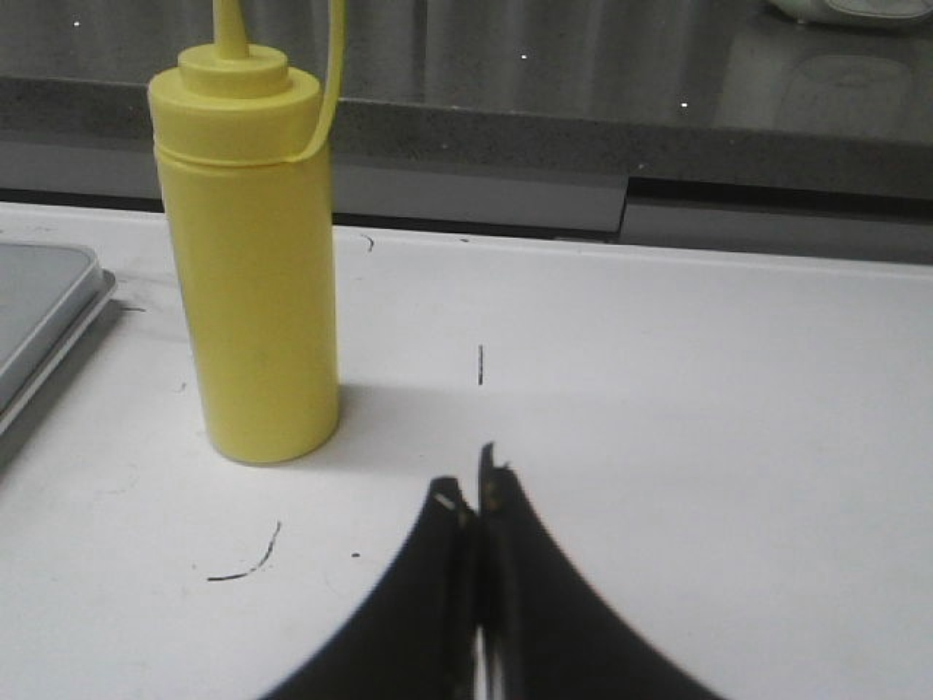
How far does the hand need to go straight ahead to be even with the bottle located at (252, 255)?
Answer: It's 16.1 centimetres.
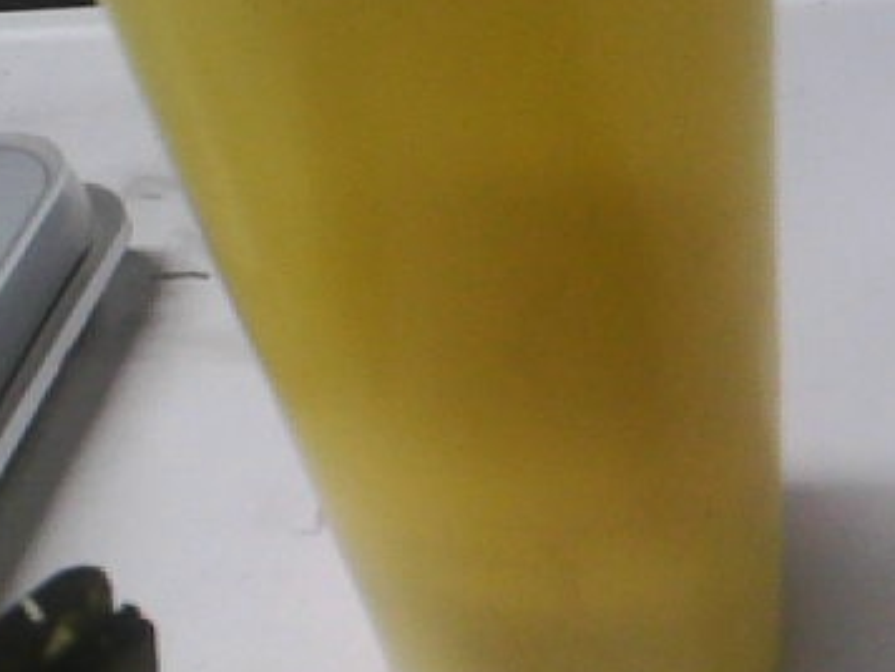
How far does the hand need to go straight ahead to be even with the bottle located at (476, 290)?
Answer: It's 0.7 centimetres.
